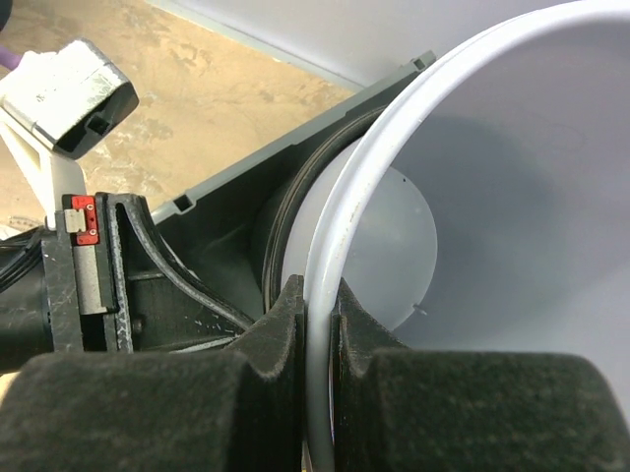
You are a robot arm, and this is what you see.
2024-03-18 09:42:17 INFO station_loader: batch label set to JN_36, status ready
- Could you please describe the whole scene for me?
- A big whitish object with a curved rim fills the right side of the view, with black gripper fingers meeting at its edge. Behind it is a dark grey, straight-edged object with a black curved ring inside. On the left is a black and white mechanical device with a small red part, and a tan surface shows beyond it.
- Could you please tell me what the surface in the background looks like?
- A tan, mottled surface
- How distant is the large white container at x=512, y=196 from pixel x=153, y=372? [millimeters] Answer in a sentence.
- My estimate is 219 millimetres.
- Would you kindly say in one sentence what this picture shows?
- Two black gripper fingers are at the rim of a large, pale, rounded object, with dark equipment behind it.
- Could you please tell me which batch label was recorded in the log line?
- JN_36
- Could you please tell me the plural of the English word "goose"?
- Geese
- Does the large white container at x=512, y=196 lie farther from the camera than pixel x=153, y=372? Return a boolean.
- True
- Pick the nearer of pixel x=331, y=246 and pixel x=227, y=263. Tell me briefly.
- Pixel x=331, y=246, it seems.
